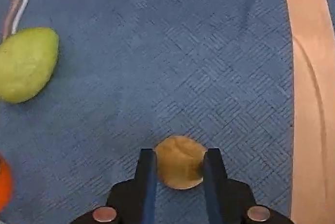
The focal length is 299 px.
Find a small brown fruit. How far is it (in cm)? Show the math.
Position in the image: (178, 161)
Opposite edges: (179, 135), (179, 190)
Apparent span = 190 - 135 = 55 px
Physical span ≈ 2.6 cm
Distance = focal length * physical span / apparent span = 299 * 2.6 / 55 = 14.1 cm
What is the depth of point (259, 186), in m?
0.132
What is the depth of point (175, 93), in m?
0.159
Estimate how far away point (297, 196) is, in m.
0.127
